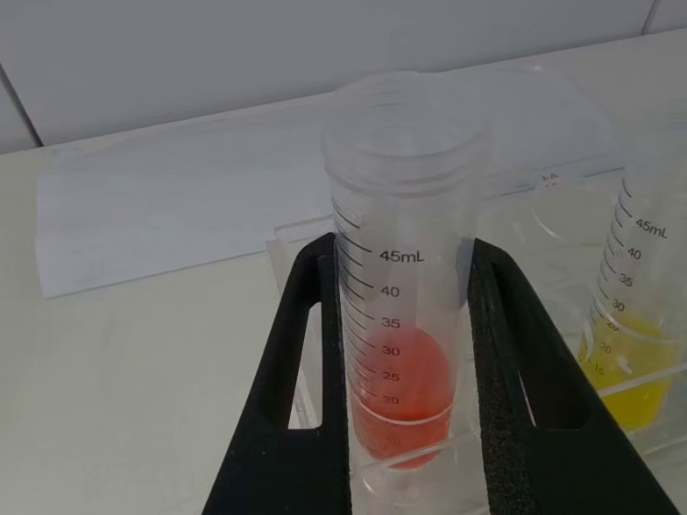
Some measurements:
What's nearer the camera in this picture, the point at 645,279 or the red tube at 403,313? the red tube at 403,313
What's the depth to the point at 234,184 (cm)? 29.6 cm
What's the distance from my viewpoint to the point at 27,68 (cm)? 29.5 cm
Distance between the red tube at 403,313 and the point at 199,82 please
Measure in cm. 25.6 cm
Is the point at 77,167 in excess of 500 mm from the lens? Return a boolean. false
